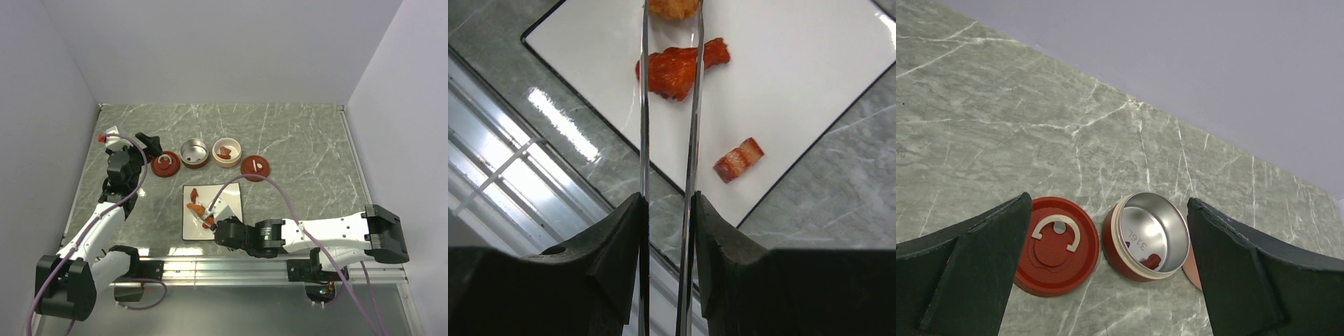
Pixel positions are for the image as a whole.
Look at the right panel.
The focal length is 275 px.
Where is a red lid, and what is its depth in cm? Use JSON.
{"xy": [1056, 245], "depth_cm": 32.2}
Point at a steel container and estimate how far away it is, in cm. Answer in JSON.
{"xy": [1147, 235], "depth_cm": 39.8}
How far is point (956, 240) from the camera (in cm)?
8.5
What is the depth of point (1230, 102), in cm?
57.7
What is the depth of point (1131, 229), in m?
0.391
